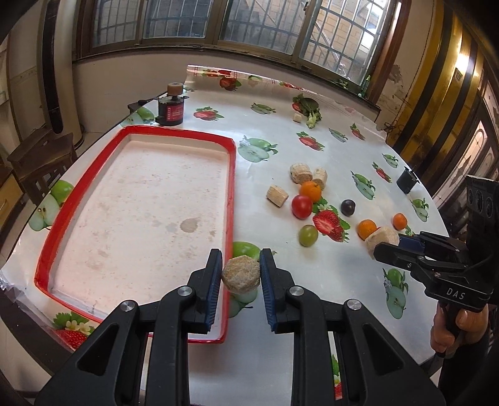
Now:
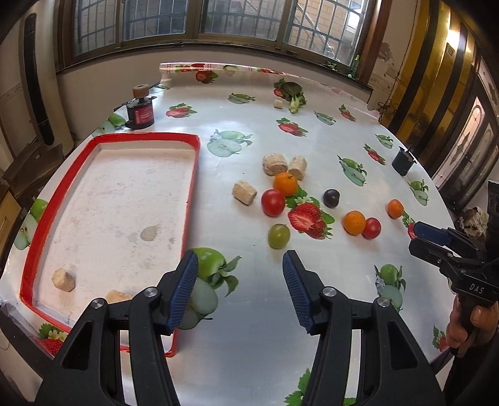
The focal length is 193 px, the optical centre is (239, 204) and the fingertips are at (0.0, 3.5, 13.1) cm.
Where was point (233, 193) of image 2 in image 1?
[267, 195]
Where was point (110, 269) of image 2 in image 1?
[147, 257]
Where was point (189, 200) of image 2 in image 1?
[232, 197]
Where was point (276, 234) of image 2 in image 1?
[306, 234]
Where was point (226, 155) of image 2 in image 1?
[256, 161]
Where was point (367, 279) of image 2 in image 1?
[377, 279]
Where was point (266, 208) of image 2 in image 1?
[296, 211]
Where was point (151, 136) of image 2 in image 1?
[185, 134]
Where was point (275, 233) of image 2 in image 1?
[306, 233]
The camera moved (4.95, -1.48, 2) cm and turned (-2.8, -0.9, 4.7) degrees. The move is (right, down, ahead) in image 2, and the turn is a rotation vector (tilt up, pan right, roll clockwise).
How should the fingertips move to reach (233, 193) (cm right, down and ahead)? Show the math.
Match in image 1: (267, 195)
Lens distortion: small
Corrected for the turn = (267, 195) rotated by (2.8, 0.9, -4.7) degrees = (269, 183)
Shift in x = 269 - 233 = 36 px
Pixels from centre = 269 - 239 = 30 px
Depth = (focal length × move right - pixels from centre × move ahead) / shift = (193 × 4.95 - 30 × 2) / 36 = (955.35 - 60) / 36 = 895.35 / 36 = 24.9 cm
Right of the camera = (x - centre x) × depth / focal length = (233 - 239) × 24.9 / 193 = -0.8 cm
Down from the camera = (y - centre y) × depth / focal length = (193 - 204) × 24.9 / 193 = -1.4 cm
From the fingertips = (right, down, depth) - fingertips = (-0.8, -1.4, 24.9) - (0.0, 3.5, 13.1) = (-0.8, -4.9, 11.8) cm
Would the fingertips close on that exact spot? no
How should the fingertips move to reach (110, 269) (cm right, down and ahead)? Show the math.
Match in image 1: (147, 257)
Lens distortion: too large to triangulate
Depth ≈ 16.5 cm
Right of the camera ≈ -14.0 cm
Down from the camera ≈ 6.9 cm
From the fingertips = (right, down, depth) - fingertips = (-14.0, 6.9, 16.5) - (0.0, 3.5, 13.1) = (-14.0, 3.4, 3.4) cm
Would the fingertips close on that exact spot? no
